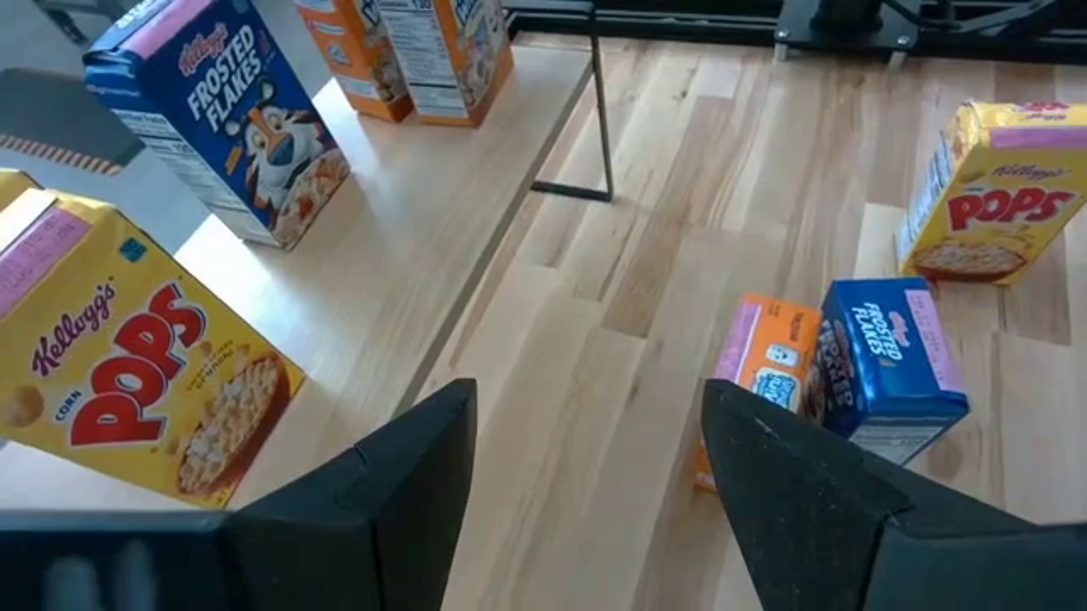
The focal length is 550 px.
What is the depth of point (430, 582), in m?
0.078
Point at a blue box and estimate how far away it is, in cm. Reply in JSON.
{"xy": [223, 111], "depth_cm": 26.4}
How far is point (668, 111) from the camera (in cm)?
55.4
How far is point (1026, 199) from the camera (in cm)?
33.1
